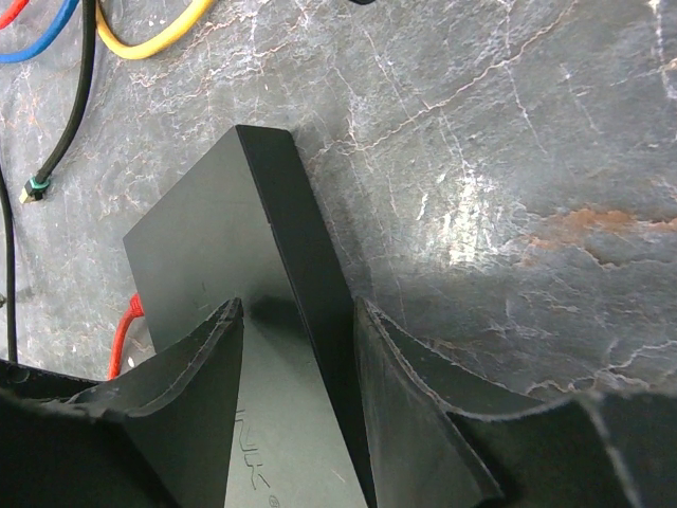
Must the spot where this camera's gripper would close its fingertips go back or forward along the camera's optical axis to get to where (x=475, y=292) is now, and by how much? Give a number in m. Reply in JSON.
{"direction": "back", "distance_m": 0.020}

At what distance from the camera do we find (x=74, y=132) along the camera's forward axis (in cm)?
27.9

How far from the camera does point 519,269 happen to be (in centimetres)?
12.1

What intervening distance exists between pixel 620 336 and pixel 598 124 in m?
0.05

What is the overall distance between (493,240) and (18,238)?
43.8 centimetres

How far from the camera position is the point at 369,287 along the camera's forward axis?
5.97 inches

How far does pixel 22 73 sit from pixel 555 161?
1.313 feet

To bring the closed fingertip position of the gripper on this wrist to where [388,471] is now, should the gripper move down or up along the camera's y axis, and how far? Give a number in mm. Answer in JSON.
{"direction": "down", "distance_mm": 26}

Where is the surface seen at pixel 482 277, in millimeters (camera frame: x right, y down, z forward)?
(39, 6, 127)

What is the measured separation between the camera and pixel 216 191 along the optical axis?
159 millimetres

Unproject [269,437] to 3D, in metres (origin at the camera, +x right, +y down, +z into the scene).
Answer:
(-0.024, 0.063, 0.155)

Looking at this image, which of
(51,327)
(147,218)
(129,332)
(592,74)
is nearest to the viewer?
(592,74)

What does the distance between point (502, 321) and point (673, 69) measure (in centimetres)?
6.6

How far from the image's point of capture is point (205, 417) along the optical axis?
8.7 centimetres

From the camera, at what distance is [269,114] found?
17.2 cm

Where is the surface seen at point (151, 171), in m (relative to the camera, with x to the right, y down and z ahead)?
(-0.098, -0.043, 0.231)

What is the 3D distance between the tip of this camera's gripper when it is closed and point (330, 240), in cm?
2.6

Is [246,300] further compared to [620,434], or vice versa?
[246,300]

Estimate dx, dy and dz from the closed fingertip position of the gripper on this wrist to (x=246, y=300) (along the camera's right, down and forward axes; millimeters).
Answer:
(-19, -2, 5)

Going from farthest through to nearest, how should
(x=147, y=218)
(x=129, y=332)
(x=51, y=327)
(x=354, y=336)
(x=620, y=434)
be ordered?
(x=51, y=327) > (x=129, y=332) > (x=147, y=218) > (x=354, y=336) > (x=620, y=434)

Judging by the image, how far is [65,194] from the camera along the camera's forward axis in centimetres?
31.4

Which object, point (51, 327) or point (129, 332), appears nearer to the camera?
point (129, 332)

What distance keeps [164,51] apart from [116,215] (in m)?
0.10

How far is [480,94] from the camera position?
122 millimetres

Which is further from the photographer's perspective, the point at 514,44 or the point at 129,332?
the point at 129,332

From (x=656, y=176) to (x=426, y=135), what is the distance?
0.06m

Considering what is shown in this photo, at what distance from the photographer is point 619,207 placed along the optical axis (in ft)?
0.35
